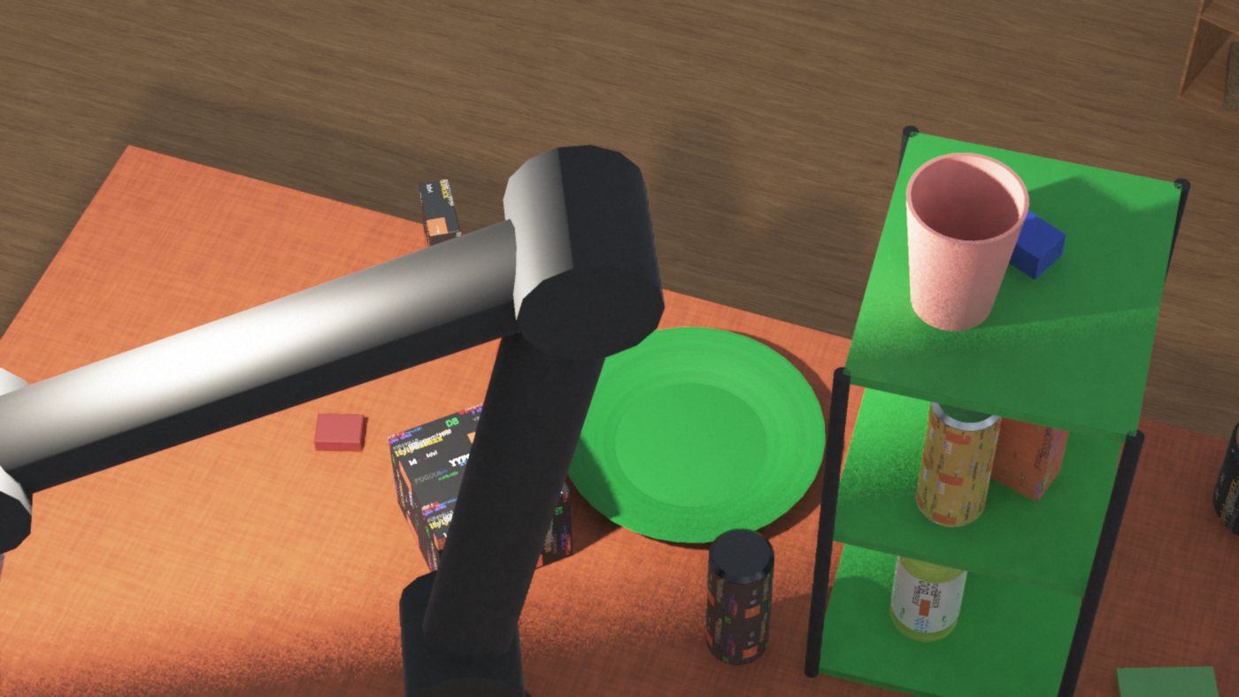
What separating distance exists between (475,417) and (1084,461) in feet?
1.69

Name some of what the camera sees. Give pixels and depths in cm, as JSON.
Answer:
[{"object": "plate", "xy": [697, 436], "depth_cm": 214.7}, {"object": "can", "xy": [956, 464], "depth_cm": 176.9}]

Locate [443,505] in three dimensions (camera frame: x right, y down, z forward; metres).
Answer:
(-0.146, 0.130, 1.988)

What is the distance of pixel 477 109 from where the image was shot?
11.841 feet

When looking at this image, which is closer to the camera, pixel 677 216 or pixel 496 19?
pixel 677 216

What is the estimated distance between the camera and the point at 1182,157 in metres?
3.54

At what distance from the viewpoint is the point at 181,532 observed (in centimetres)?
209.4

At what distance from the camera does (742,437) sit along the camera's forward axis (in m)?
2.15

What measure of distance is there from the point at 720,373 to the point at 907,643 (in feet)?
1.06

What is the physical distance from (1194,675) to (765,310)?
4.727 ft

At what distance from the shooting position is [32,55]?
12.104 ft

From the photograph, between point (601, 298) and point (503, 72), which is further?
point (503, 72)

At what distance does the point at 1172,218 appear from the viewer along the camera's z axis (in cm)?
176.5

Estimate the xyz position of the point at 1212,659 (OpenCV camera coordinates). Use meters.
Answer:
(0.497, 0.260, 2.005)

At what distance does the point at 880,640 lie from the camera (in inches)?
79.04

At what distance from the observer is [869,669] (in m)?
1.99

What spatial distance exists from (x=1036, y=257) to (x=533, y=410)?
1.329 feet

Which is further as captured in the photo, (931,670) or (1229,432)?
(1229,432)
